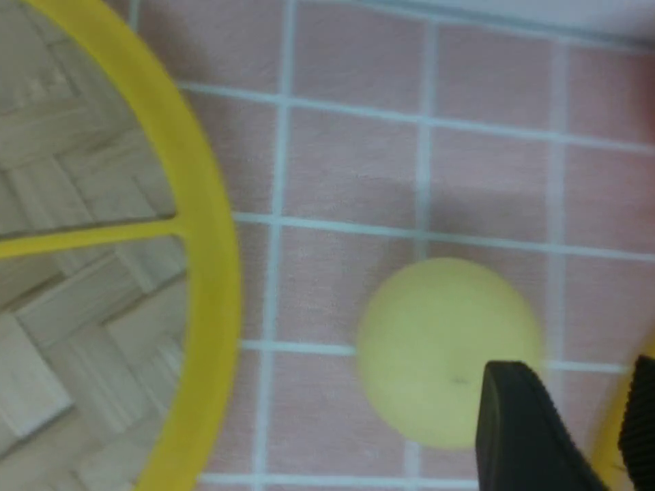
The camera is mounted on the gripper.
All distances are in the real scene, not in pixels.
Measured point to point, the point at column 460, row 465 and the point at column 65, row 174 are 14.7 cm apart.
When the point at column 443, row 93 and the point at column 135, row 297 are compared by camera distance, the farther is the point at column 443, row 93.
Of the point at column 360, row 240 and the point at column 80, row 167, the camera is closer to the point at column 80, row 167.
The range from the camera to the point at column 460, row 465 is 19.8 cm.
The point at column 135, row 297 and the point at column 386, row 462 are 9.4 cm apart.
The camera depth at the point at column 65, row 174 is 16.4 cm.
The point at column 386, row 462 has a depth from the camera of 19.5 cm.
